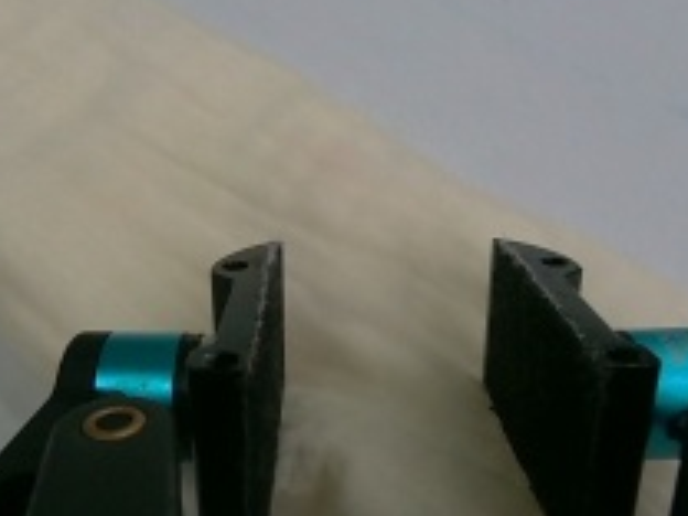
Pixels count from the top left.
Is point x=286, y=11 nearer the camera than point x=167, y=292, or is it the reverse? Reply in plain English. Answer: Going with point x=167, y=292.
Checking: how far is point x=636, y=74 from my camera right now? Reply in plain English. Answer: Roughly 0.176 m.
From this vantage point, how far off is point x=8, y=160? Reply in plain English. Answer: The camera is 0.130 m from point x=8, y=160.
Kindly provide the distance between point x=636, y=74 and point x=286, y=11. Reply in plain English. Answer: Around 0.086 m.
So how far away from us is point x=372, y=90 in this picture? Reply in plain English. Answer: Roughly 0.166 m from the viewpoint.
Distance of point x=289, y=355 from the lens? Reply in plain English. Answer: About 0.108 m.
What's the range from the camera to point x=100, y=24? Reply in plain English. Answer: The depth is 0.162 m.
